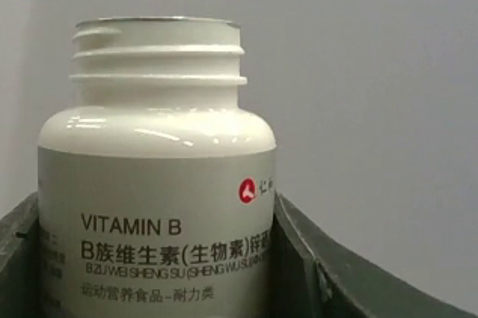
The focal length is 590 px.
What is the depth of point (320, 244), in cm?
10.8
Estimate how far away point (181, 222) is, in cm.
10.4
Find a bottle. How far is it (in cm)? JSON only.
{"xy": [156, 172], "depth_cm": 10.3}
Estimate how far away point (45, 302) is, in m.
0.12
